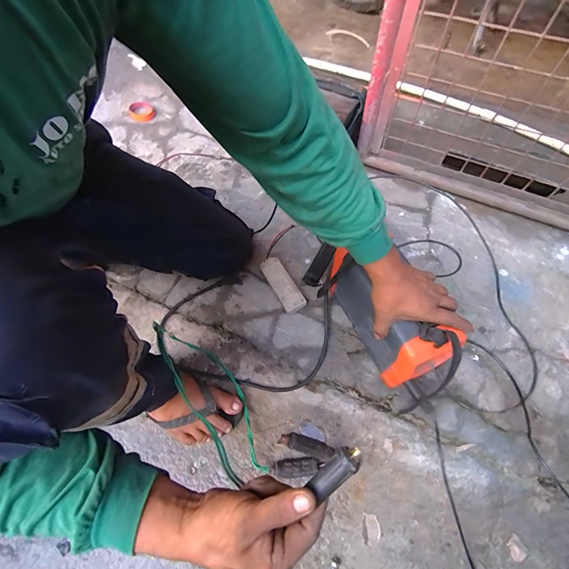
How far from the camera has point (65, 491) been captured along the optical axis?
278 millimetres

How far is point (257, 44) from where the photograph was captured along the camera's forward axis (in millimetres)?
258

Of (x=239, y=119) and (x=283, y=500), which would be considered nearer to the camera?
(x=283, y=500)

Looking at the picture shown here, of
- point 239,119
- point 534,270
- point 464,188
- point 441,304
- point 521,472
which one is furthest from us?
point 464,188

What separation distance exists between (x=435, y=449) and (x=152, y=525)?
0.488 m

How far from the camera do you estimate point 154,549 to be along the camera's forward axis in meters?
0.265

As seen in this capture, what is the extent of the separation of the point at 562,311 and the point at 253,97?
0.778 m

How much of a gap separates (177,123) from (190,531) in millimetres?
1085

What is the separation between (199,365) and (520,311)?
69.3cm

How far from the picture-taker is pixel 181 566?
0.504 m

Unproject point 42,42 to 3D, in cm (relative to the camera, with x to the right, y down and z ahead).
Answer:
(-14.8, -14.8, 18.9)

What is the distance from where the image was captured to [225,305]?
68.7 cm

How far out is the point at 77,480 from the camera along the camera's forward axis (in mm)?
283

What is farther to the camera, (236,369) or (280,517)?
(236,369)

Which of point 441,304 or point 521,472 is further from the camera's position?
point 521,472

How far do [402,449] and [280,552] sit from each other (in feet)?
1.231

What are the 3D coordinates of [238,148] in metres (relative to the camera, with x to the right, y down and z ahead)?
(-0.055, -0.161, 0.366)

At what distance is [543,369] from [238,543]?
663mm

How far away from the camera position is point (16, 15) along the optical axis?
0.169 metres

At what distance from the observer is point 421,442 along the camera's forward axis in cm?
55.9

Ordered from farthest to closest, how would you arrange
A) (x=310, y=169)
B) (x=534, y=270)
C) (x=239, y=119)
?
(x=534, y=270) > (x=310, y=169) > (x=239, y=119)

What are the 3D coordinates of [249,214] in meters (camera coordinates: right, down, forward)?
(-0.094, -0.187, 0.824)

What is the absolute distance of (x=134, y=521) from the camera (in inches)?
10.74
